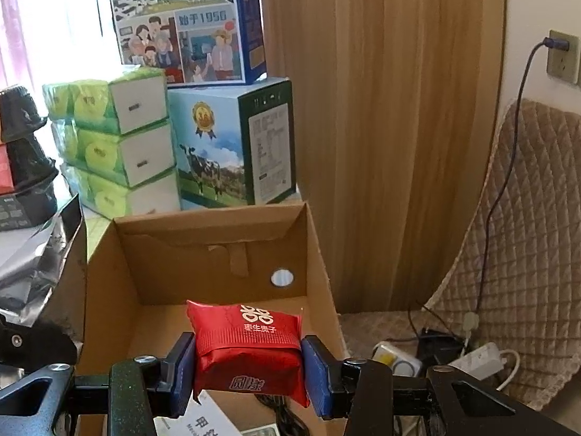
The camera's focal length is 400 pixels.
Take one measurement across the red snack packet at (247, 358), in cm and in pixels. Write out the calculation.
Physical span: about 3.0 cm
Edges: (244, 392), (252, 307)
Apparent span = sqrt((252 - 244)^2 + (392 - 307)^2) = 85 px
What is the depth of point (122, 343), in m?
0.406
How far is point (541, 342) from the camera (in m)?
0.511
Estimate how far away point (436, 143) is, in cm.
73.7
